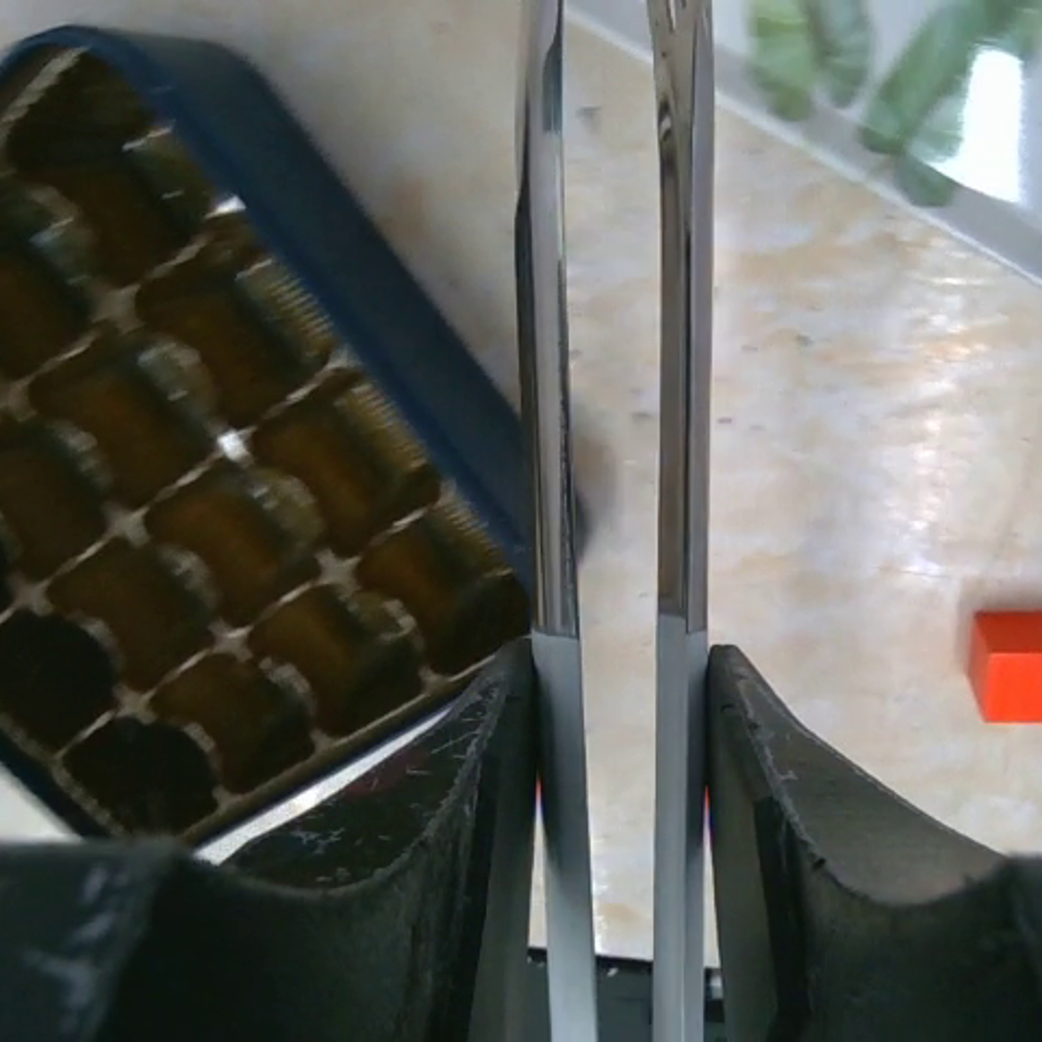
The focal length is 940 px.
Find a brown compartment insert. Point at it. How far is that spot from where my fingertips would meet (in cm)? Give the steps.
Where the fingertips would meet: pixel (629, 657), depth ≈ 14.9 cm
Brown compartment insert: pixel (222, 695), depth ≈ 30.1 cm
Ahead = object depth - fingertip depth = 30.1 - 14.9 = 15.2 cm
Right of the fingertips ≈ -13.5 cm
Down from the fingertips ≈ 3.4 cm
Total distance = √(ahead² + right² + down²) = √(15.2² + (-13.5)² + 3.4²) = 20.6 cm
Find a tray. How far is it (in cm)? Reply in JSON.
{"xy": [126, 424], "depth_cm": 25.9}
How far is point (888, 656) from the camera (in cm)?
30.4
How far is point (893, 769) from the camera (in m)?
0.32
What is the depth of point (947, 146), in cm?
23.8
